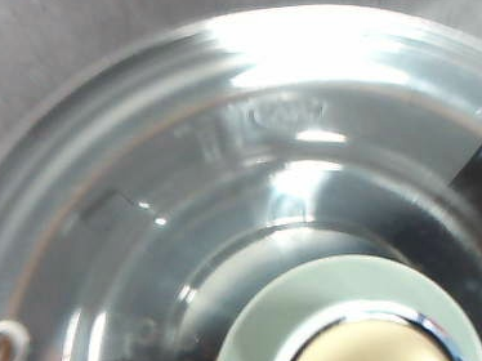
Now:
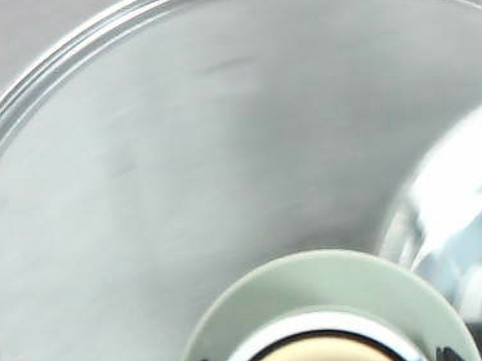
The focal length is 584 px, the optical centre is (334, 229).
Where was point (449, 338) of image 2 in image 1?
moved
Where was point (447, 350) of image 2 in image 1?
on the gripper
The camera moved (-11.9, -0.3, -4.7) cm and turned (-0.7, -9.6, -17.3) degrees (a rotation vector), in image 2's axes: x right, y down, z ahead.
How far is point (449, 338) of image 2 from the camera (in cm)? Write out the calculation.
Same point in image 1: it moved, so can't triangulate
Depth ≈ 12.8 cm
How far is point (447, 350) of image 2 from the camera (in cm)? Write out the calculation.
Same point in image 1: it moves with the camera, so can't triangulate
Depth ≈ 12.5 cm
